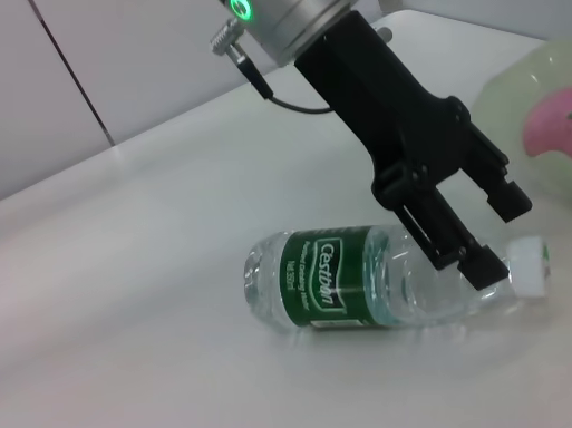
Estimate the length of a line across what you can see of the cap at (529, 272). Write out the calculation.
Physical size ≈ 3.3 cm
Edge pixels: (525, 237), (533, 298)
Apparent size = √((533 − 525)² + (298 − 237)²) = 62 px
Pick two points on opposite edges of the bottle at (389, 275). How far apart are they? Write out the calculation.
Physical size ≈ 18.1 cm
Edge pixels: (244, 281), (547, 270)
Apparent size = √((547 − 244)² + (281 − 270)²) = 303 px
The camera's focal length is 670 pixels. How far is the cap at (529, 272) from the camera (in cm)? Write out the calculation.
Distance from the camera = focal length × physical size ÷ apparent size = 670 × 3.3 ÷ 62 = 35.7 cm
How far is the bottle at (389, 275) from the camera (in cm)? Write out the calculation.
Distance from the camera = focal length × physical size ÷ apparent size = 670 × 18.1 ÷ 303 = 40.0 cm
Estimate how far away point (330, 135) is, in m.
0.68
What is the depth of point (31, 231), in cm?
70.5
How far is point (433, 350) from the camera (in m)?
0.39
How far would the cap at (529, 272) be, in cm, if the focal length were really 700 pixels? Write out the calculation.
Distance from the camera = focal length × physical size ÷ apparent size = 700 × 3.3 ÷ 62 = 37.3 cm
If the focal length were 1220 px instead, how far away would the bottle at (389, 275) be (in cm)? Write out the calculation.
Distance from the camera = focal length × physical size ÷ apparent size = 1220 × 18.1 ÷ 303 = 72.9 cm
